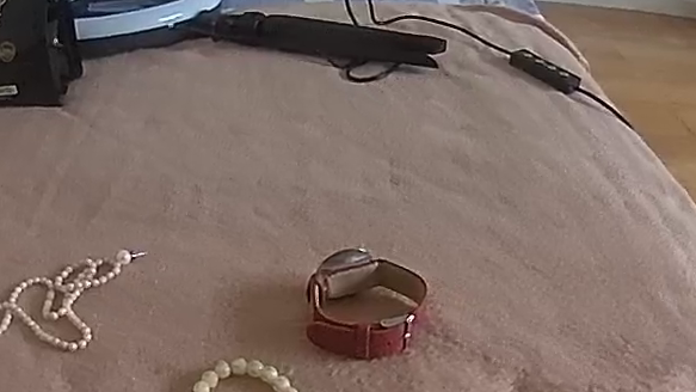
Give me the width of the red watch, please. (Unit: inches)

Roughly 2.3 inches

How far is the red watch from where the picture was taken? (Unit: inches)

Roughly 14.7 inches

